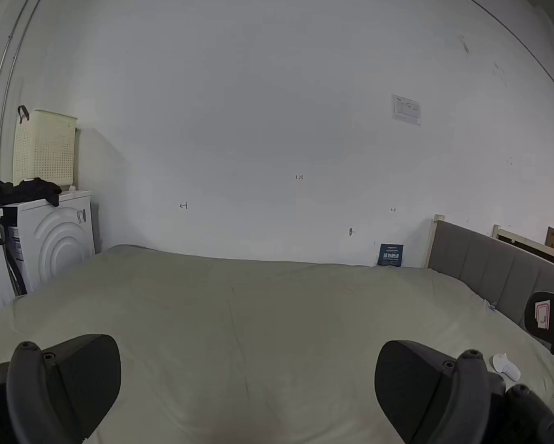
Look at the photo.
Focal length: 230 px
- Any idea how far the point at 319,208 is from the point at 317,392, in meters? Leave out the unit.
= 0.976
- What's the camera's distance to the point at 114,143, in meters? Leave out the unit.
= 1.120
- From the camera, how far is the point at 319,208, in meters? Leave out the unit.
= 1.266
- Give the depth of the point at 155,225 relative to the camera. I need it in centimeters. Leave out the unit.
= 122.5
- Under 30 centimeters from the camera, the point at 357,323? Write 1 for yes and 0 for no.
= 0
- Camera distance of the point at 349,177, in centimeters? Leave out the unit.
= 124.6
